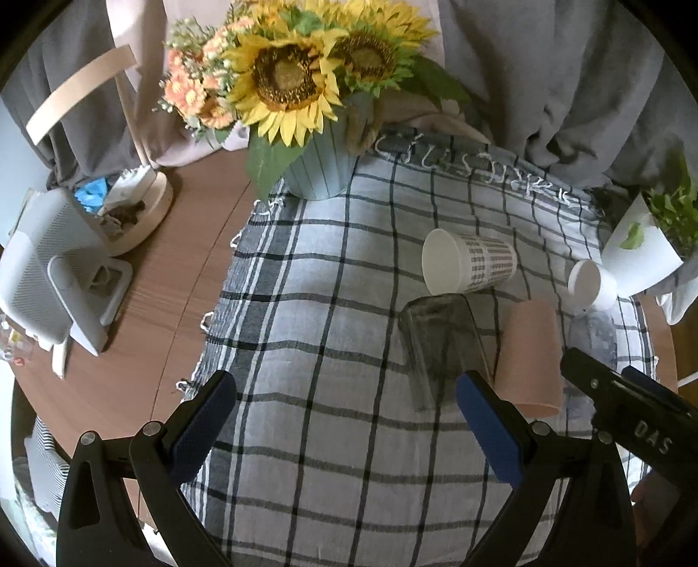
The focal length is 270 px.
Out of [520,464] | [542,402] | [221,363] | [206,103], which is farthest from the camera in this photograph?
[221,363]

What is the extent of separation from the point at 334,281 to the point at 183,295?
0.19m

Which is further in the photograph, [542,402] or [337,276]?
[337,276]

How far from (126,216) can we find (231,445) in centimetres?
36.2

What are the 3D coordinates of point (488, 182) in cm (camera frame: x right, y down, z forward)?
(23.6, -18.7, 36.9)

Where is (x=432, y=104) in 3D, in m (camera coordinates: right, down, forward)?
(0.136, -0.300, 0.325)

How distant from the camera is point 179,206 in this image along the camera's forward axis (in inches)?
14.17

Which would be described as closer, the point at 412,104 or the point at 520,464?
the point at 520,464

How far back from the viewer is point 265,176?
0.692 feet

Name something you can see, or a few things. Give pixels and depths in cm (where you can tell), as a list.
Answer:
- dark glass [440, 344]
- pink cup [530, 353]: 19.5 cm

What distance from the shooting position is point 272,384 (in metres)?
0.24

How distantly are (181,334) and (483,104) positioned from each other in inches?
22.23

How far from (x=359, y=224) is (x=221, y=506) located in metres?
0.35

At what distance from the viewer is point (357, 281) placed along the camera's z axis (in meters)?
0.29

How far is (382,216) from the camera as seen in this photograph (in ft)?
1.08

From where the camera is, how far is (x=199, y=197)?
0.36 m

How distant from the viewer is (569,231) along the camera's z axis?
338 millimetres

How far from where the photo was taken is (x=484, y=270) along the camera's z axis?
23.5cm
